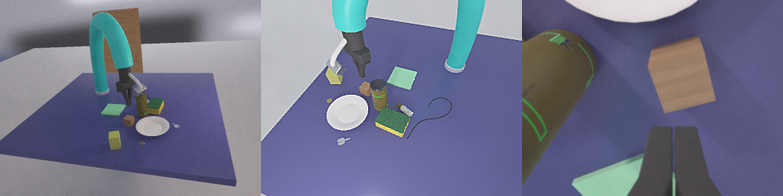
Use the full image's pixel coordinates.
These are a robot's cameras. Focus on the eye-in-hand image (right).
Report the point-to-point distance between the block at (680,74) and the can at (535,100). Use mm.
89 mm
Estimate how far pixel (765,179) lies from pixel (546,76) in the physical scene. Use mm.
246 mm
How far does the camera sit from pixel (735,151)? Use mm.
242 mm
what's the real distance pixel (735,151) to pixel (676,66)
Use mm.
134 mm
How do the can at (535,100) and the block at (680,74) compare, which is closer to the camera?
the can
